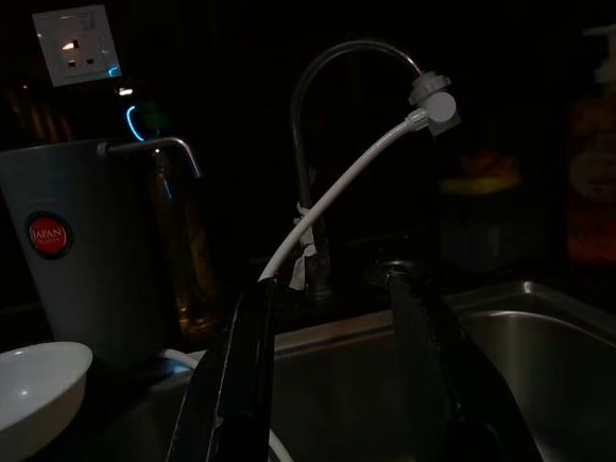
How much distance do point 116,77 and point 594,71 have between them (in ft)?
1.821

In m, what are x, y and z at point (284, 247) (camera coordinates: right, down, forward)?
(-0.023, 0.016, 0.418)

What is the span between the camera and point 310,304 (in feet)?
1.791

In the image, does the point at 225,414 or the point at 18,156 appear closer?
the point at 225,414

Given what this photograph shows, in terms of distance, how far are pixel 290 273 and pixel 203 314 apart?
0.415ft

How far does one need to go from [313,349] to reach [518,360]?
234 mm

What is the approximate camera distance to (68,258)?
16.03 inches

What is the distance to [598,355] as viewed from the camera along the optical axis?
0.422m

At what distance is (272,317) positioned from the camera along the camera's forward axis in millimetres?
88

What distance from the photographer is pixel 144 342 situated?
465mm

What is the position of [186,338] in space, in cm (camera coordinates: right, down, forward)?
(-14.6, 12.9, 51.5)

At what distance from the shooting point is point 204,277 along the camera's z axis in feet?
1.679

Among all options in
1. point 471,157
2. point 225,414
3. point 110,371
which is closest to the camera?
point 225,414

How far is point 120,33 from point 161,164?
0.176m

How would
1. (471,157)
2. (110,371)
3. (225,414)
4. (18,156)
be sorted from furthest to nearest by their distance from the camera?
(471,157) > (110,371) > (18,156) > (225,414)

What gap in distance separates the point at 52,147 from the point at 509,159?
500 mm

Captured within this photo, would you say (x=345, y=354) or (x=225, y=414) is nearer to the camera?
(x=225, y=414)

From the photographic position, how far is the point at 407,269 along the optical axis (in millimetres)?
594

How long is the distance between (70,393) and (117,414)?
0.363ft

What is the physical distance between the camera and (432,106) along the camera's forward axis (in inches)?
16.23

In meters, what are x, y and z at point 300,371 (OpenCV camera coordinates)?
(-0.009, 0.157, 0.484)

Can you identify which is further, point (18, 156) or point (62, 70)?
point (62, 70)

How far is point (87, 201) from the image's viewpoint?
0.404 m
